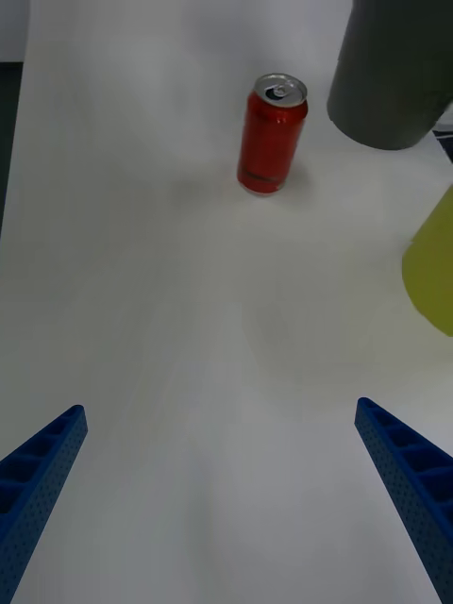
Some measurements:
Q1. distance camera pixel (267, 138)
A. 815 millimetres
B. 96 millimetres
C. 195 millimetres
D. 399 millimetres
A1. D

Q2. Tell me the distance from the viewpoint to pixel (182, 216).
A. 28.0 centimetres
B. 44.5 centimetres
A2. B

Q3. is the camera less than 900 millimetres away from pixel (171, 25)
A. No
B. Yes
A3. B

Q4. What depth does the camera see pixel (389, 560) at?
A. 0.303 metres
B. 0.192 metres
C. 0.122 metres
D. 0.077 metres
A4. A

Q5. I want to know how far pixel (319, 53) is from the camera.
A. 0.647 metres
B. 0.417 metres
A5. A

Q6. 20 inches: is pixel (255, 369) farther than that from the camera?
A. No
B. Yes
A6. A

